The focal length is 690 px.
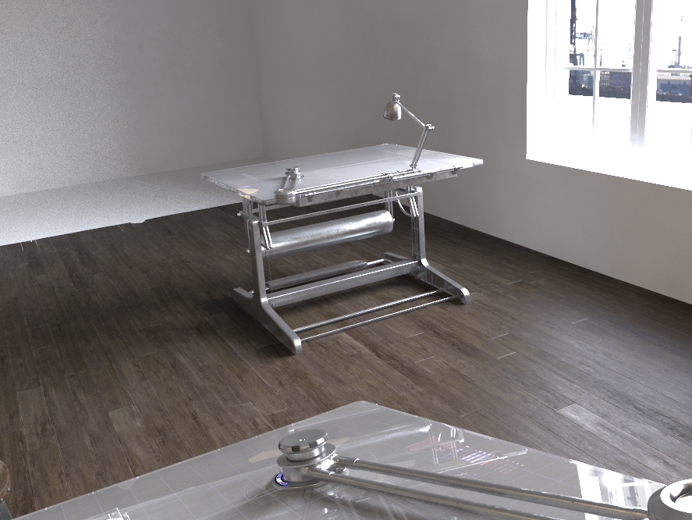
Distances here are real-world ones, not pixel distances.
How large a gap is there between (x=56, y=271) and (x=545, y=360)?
332 centimetres

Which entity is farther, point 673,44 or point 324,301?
point 673,44

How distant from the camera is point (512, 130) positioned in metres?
4.54

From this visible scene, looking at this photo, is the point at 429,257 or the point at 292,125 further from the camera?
the point at 292,125

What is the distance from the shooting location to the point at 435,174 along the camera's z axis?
3.50 metres

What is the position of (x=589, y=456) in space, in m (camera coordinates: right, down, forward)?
(0.86, 0.69, 2.52)

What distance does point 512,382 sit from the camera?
302 centimetres

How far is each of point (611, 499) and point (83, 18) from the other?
7.43 m

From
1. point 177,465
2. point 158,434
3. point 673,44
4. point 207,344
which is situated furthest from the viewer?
point 673,44

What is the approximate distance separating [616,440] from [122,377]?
83.7 inches

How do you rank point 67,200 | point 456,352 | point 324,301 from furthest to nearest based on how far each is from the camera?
1. point 67,200
2. point 324,301
3. point 456,352

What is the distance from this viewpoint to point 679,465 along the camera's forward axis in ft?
8.02

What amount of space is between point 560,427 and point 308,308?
1.62 m

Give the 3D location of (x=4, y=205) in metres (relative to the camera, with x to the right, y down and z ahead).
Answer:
(-3.39, -0.54, 6.73)

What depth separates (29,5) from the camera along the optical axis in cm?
678

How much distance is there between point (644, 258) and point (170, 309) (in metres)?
2.67

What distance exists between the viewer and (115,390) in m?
3.13

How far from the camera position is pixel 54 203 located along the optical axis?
670cm

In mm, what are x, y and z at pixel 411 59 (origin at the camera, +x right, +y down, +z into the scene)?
(515, -1570, 5344)

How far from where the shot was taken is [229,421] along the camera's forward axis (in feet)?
9.33

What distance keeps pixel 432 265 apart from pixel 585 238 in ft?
3.06

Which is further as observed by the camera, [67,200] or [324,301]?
[67,200]

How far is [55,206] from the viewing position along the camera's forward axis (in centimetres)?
658
